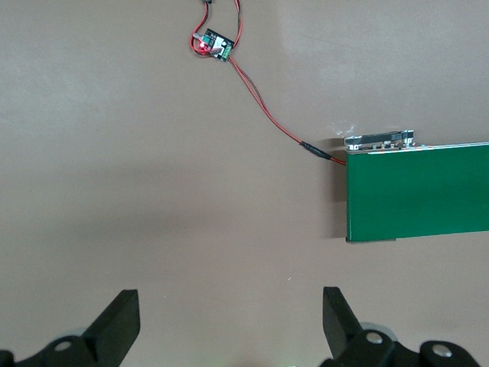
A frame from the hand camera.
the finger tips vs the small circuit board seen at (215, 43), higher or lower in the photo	Lower.
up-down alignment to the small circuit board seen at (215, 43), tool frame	0.249 m up.
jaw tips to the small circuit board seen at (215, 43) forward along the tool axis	0.362 m.
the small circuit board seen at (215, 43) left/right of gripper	Left.
